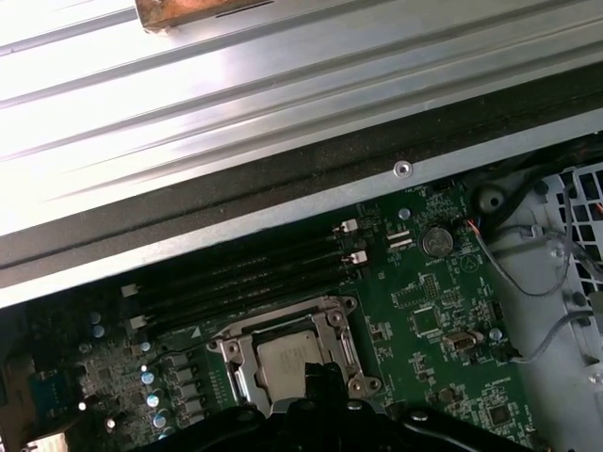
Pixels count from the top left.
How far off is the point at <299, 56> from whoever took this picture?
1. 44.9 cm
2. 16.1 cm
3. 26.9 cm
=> 3
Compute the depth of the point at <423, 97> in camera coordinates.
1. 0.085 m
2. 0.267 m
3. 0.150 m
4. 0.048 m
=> 2
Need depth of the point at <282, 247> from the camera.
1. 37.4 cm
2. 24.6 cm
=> 2
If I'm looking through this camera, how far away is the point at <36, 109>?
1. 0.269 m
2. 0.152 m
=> 1
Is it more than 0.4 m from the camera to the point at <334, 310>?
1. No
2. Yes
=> 1
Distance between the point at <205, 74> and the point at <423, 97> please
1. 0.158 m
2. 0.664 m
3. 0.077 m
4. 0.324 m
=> 1
